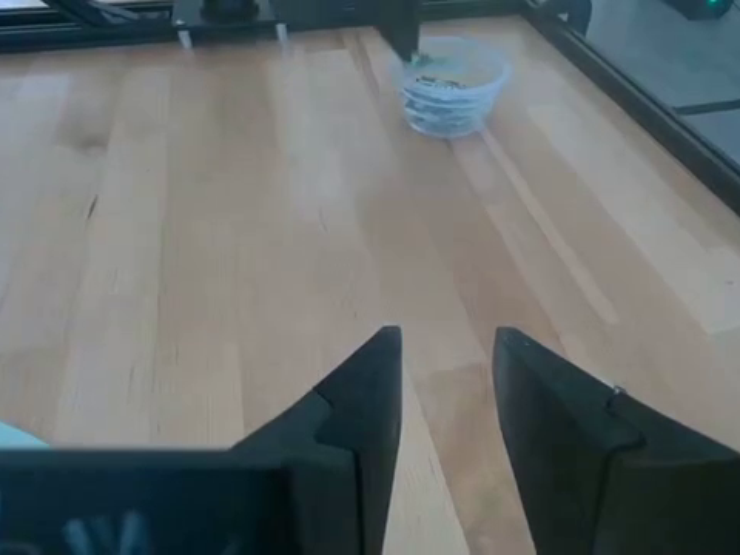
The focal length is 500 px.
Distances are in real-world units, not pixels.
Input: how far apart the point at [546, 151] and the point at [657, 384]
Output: 0.233 metres
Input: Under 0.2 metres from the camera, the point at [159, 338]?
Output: No
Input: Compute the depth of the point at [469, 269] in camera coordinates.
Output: 0.337 metres
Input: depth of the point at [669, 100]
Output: 2.343 metres
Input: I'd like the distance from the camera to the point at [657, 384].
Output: 0.274 metres
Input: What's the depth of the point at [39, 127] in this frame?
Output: 0.466 metres
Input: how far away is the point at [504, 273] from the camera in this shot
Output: 0.335 metres
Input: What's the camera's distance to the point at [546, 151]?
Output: 0.431 metres
